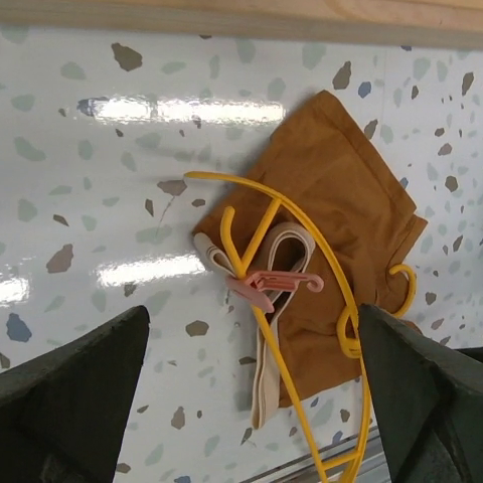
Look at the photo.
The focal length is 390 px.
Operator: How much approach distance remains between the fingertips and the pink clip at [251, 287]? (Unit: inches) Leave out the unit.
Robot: 3.1
